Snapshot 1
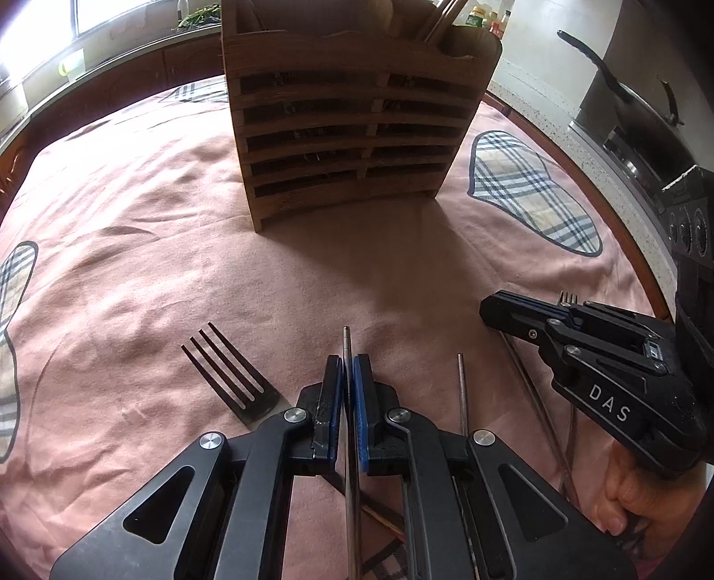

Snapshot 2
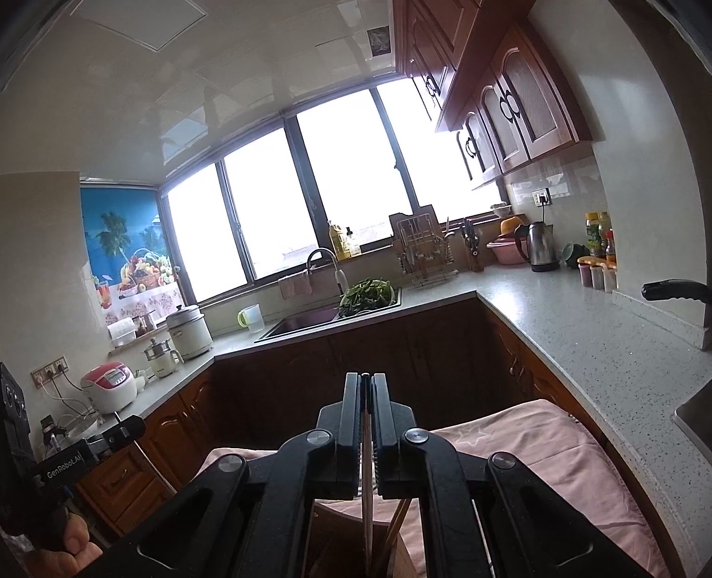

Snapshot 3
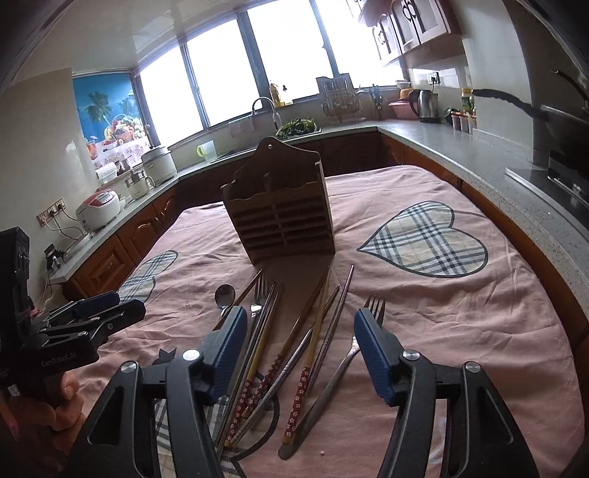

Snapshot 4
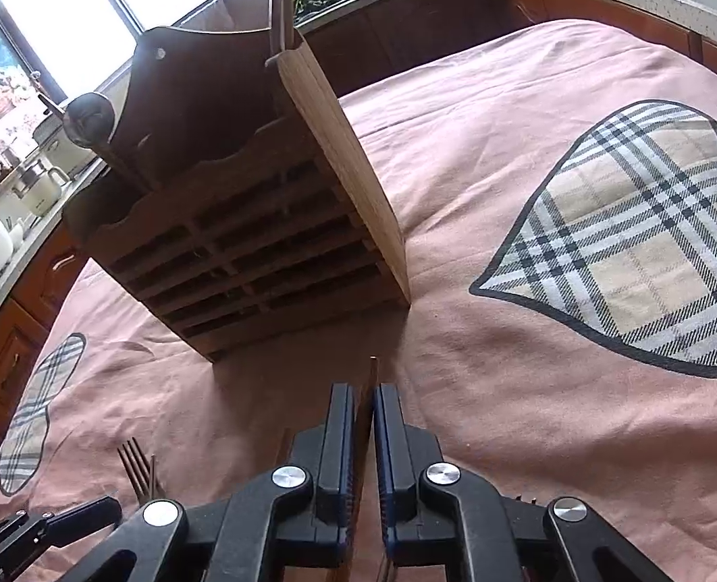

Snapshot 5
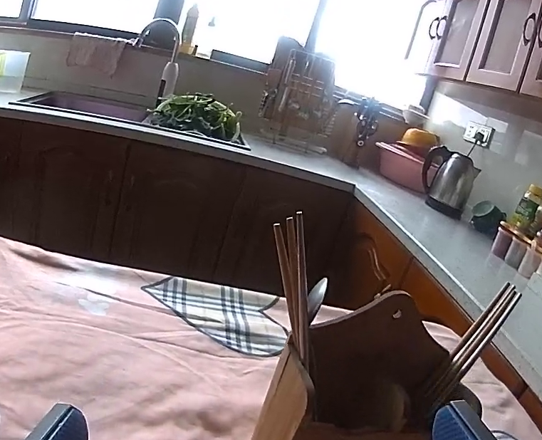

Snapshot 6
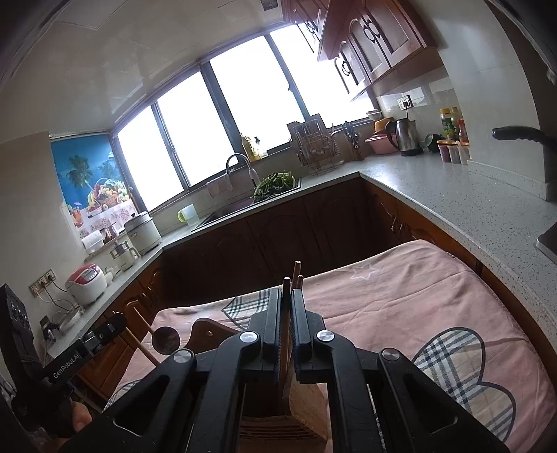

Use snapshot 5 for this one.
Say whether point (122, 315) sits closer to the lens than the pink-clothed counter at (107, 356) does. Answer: No
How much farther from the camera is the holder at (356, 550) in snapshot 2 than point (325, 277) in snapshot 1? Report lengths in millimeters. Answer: 39
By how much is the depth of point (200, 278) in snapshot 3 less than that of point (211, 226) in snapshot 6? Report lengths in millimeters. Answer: 922
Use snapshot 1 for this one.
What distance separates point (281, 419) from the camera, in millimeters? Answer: 73
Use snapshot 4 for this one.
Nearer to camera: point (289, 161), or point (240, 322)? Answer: point (289, 161)
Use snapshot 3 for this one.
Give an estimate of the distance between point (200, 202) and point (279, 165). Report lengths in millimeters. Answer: 1428
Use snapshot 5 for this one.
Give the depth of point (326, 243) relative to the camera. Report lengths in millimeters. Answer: 1431
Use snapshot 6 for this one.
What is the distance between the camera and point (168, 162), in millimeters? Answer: 1868
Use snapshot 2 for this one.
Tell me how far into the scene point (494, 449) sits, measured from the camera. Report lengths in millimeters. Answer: 378
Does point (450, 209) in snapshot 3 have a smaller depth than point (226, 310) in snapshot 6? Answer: Yes
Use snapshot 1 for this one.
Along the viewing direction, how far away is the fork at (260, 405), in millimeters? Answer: 111
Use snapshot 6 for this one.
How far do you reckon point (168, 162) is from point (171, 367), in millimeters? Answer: 2287
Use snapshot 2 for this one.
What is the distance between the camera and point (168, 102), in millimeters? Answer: 1085
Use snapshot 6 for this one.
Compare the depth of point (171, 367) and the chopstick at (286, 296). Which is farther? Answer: chopstick at (286, 296)
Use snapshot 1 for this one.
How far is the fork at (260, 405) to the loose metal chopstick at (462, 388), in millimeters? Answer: 97
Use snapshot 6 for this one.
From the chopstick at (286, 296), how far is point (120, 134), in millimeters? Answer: 2776
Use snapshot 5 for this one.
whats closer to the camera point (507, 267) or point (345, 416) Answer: point (345, 416)
